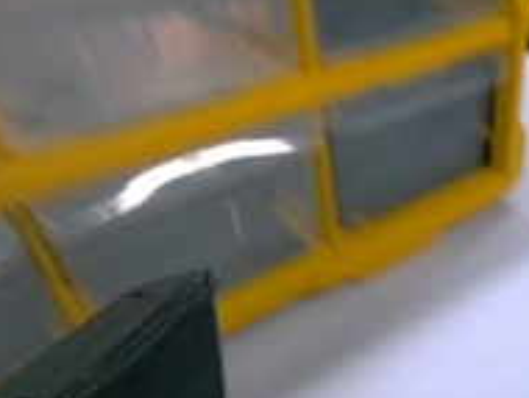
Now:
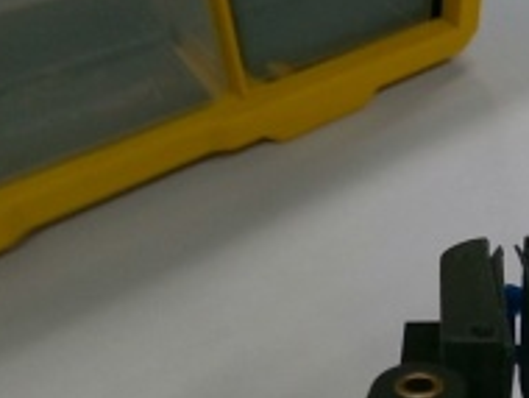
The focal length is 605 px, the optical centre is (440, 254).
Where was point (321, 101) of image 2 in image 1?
[395, 244]
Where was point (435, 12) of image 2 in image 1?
[485, 162]
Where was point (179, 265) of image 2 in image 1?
[288, 394]
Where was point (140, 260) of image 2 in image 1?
[254, 390]
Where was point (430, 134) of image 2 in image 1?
[488, 268]
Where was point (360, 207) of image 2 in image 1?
[436, 336]
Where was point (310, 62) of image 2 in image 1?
[385, 212]
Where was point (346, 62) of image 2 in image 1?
[415, 210]
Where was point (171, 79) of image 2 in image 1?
[279, 235]
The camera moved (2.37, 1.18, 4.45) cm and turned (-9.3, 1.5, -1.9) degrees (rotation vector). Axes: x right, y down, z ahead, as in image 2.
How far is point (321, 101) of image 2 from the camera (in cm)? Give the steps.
In image 1: (395, 244)
Lens distortion: small
With the camera's turn undone = (395, 244) rotated by (9.3, -1.5, 1.9) degrees = (380, 143)
Disparity in x = 380 - 321 = 59 px
Pixels from centre = 380 - 440 = -60 px
Depth = (focal length * move right - pixels from centre * move ahead) / disparity = (605 * 2.37 - (-60) * 4.45) / 59 = (1433.85 - (-267)) / 59 = 1700.85 / 59 = 28.8 cm
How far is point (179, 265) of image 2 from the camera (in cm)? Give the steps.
In image 1: (288, 394)
Lens distortion: small
With the camera's turn undone = (288, 394) rotated by (9.3, -1.5, 1.9) degrees = (272, 289)
Disparity in x = 272 - 179 = 93 px
Pixels from centre = 272 - 440 = -168 px
Depth = (focal length * move right - pixels from centre * move ahead) / disparity = (605 * 2.37 - (-168) * 4.45) / 93 = (1433.85 - (-747.6)) / 93 = 2181.45 / 93 = 23.5 cm
